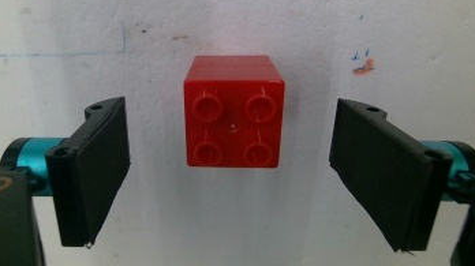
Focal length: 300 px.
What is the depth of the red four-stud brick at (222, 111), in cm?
9.1
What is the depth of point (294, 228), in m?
0.156
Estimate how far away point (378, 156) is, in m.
0.077
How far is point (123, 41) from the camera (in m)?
0.129
